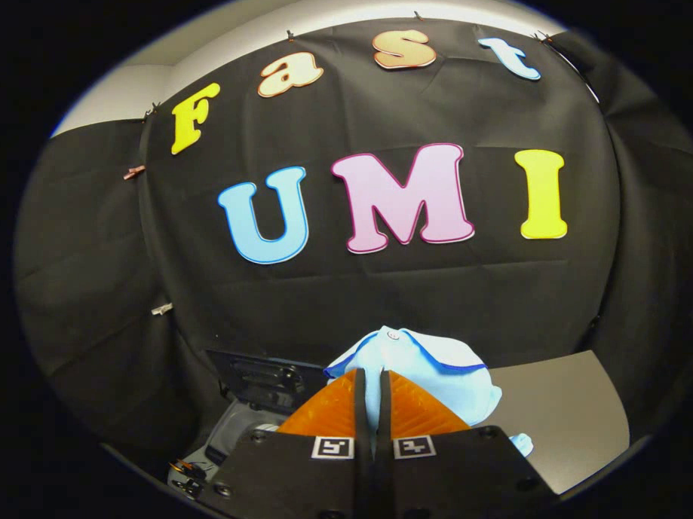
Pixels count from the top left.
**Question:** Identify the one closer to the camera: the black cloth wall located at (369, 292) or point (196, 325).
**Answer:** the black cloth wall located at (369, 292)

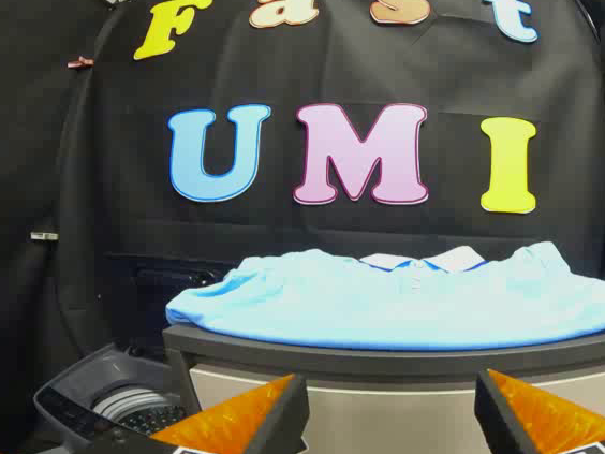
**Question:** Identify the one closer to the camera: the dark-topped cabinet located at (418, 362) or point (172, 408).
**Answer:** the dark-topped cabinet located at (418, 362)

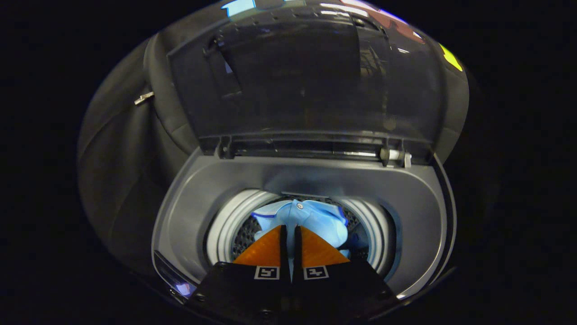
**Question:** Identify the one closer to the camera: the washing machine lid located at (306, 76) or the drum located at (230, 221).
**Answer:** the washing machine lid

